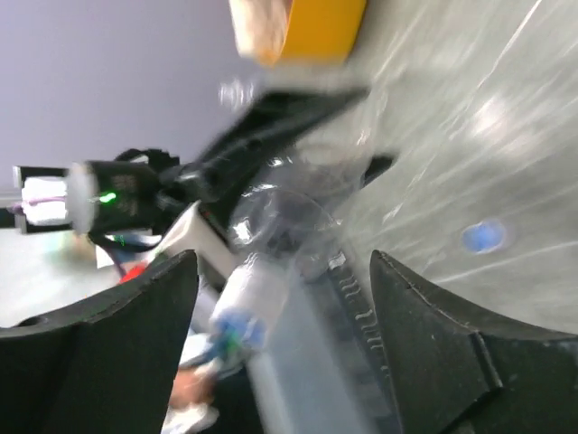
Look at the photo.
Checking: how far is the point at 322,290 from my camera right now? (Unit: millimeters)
About 607 mm.
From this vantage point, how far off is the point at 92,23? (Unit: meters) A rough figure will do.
0.65 m from the camera.
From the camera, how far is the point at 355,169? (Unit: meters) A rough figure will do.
Around 0.25 m.
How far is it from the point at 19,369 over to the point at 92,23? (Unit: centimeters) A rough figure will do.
It comes to 78 cm.
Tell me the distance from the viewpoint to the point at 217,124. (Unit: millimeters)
Estimated at 916 mm.
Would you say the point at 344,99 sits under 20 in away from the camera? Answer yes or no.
Yes
